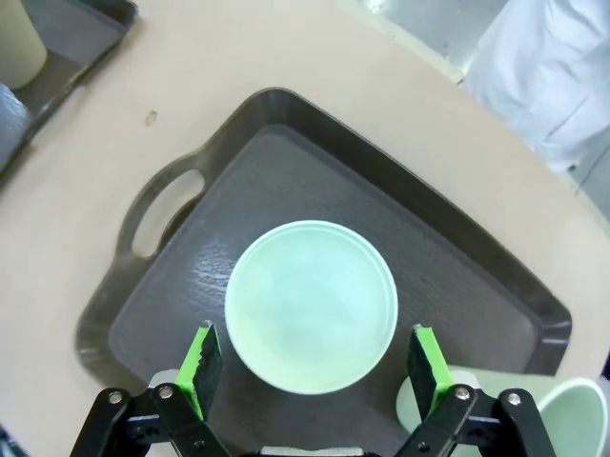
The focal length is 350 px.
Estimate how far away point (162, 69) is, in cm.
29.0
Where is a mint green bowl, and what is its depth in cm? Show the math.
Pixel: (312, 305)
Endpoints: (311, 220), (311, 394)
Size in the image = 394 − 220 = 174 px
True size ≈ 11.3 cm
Depth = focal length × true size ÷ size in the image = 350 × 11.3 ÷ 174 = 22.7 cm
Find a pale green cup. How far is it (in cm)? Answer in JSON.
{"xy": [562, 419], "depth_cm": 15.3}
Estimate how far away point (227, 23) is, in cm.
30.8
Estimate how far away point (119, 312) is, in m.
0.243
